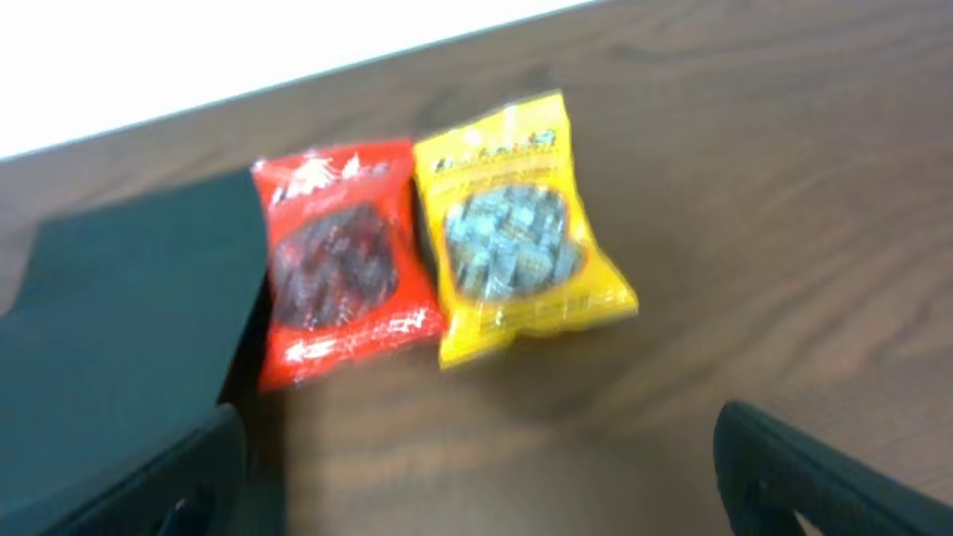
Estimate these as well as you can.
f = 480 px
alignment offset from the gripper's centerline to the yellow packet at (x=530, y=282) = right: 3.3 centimetres, down: 5.3 centimetres
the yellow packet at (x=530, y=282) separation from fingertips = 18.8 centimetres
